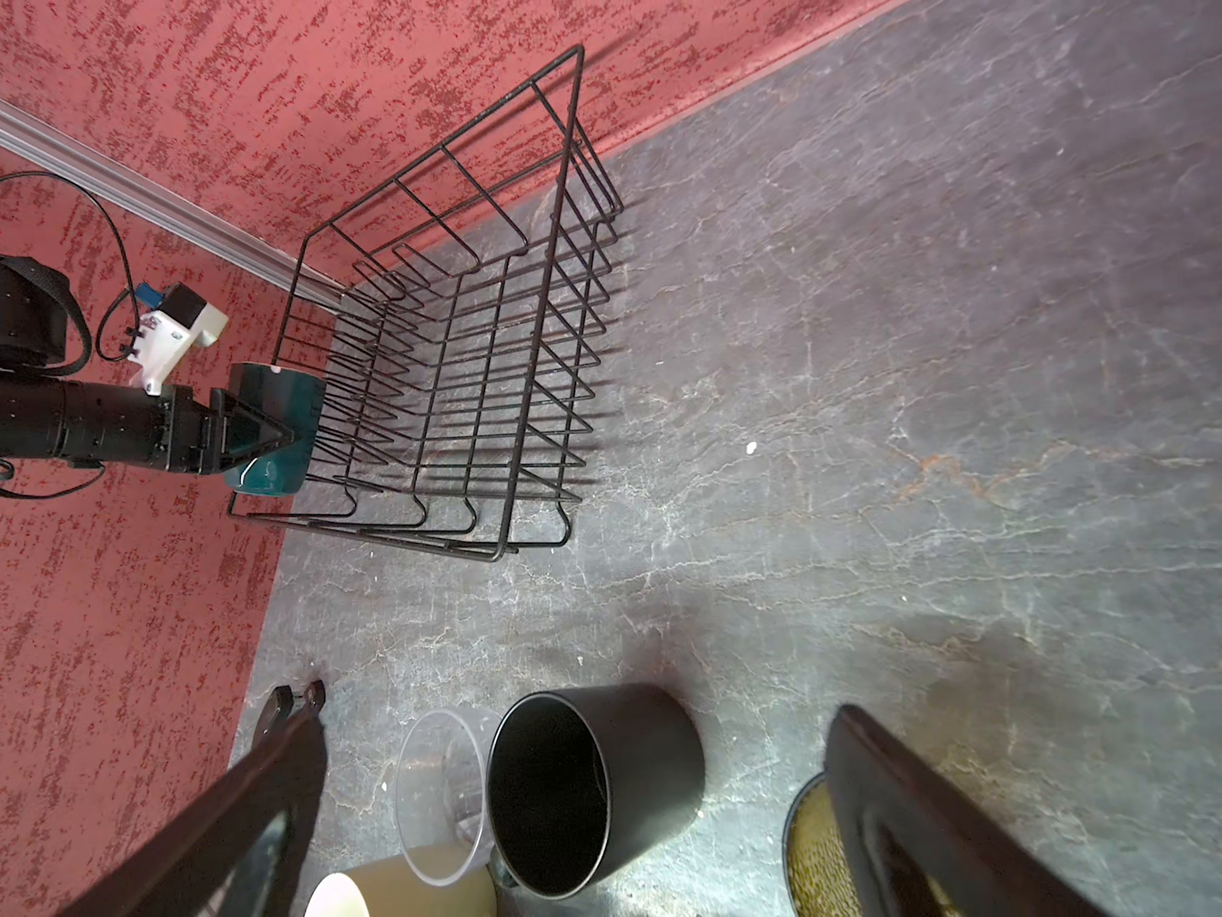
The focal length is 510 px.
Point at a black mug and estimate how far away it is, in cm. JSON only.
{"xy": [609, 800], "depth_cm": 22.9}
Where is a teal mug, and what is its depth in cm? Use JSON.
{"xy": [283, 393], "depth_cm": 48.6}
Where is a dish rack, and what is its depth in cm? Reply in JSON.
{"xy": [451, 351], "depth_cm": 57.3}
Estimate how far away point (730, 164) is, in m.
0.40
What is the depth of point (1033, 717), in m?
0.22
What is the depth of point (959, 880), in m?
0.07
